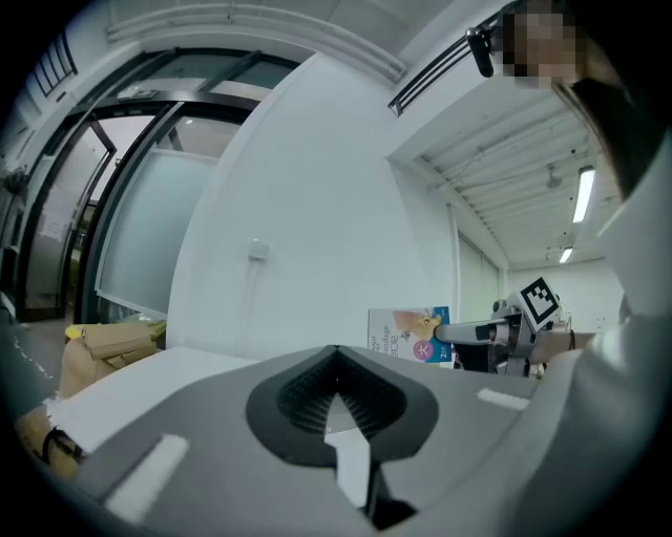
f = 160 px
distance from camera to pixel (382,216)?
114.4 centimetres
Tell me the distance from the viewpoint to pixel (297,288).
80.7 centimetres
What depth would a depth sensor at the camera report for pixel (456,228)?
169.4 centimetres
Estimate depth: pixel (385,184).
122.9 centimetres
For this image, is the camera closer to pixel (401,286) or not, when compared with pixel (399,319)?
no
